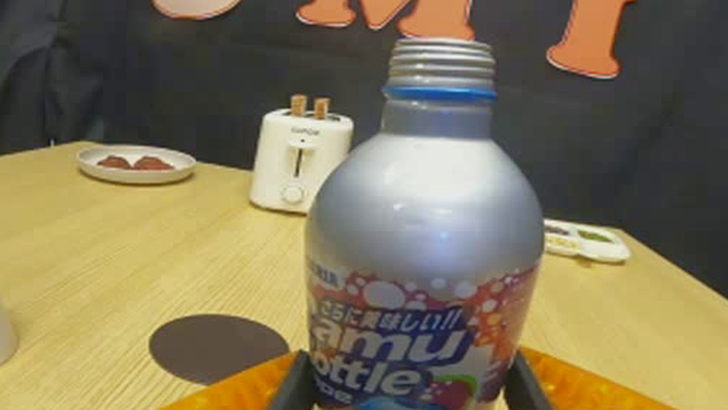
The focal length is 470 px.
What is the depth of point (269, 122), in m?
0.626
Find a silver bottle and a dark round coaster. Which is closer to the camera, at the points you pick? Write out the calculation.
Silver bottle: pixel (423, 260), depth ≈ 10.6 cm
Dark round coaster: pixel (220, 349), depth ≈ 27.7 cm
Comparison: 10.6 < 27.7
Answer: silver bottle
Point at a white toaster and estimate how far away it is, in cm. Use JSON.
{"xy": [300, 159], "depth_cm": 62.7}
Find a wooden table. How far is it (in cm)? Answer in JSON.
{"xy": [92, 260], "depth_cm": 35.8}
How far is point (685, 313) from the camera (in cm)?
44.4
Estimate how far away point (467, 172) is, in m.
0.113
